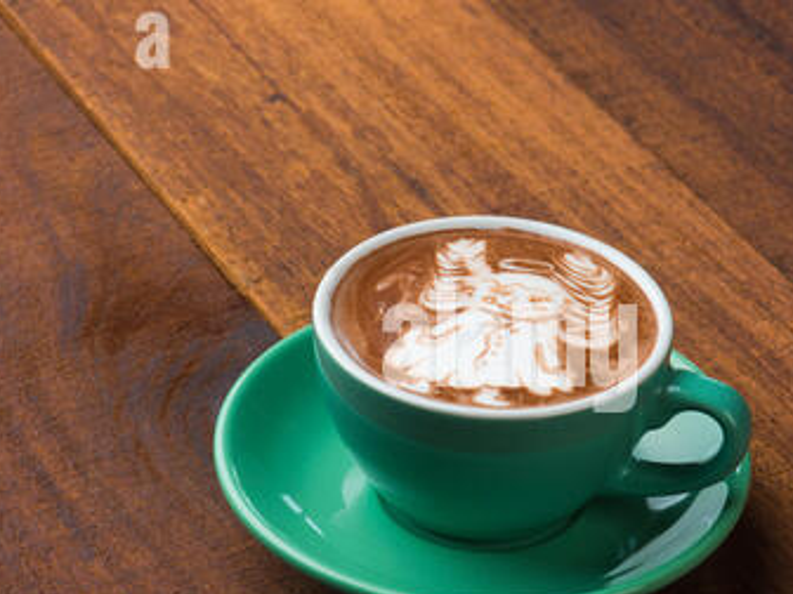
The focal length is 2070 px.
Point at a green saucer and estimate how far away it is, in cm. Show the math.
Location: (423, 569)
Endpoints: (220, 470), (702, 559)
Span in pixels = √((702 - 220)² + (559 - 470)²) = 490 px
True span ≈ 13.7 cm
Distance from the camera = focal length × true span / span in pixels = 2070 × 13.7 / 490 = 57.9 cm
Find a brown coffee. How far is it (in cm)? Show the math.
Location: (494, 319)
Endpoints: (331, 307), (654, 328)
Span in pixels = √((654 - 331)² + (328 - 307)²) = 324 px
True span ≈ 8.9 cm
Distance from the camera = focal length × true span / span in pixels = 2070 × 8.9 / 324 = 56.9 cm
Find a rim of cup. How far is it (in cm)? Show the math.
Location: (492, 225)
Endpoints: (312, 305), (671, 324)
Span in pixels = √((671 - 312)² + (324 - 305)²) = 360 px
True span ≈ 9.8 cm
Distance from the camera = focal length × true span / span in pixels = 2070 × 9.8 / 360 = 56.4 cm
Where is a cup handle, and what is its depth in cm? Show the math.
Location: (692, 472)
Endpoints: (643, 493), (732, 387)
Span in pixels = √((732 - 643)² + (493 - 387)²) = 138 px
True span ≈ 3.8 cm
Distance from the camera = focal length × true span / span in pixels = 2070 × 3.8 / 138 = 57.0 cm
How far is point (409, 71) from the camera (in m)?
0.763
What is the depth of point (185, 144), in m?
0.712
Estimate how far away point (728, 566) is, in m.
0.580
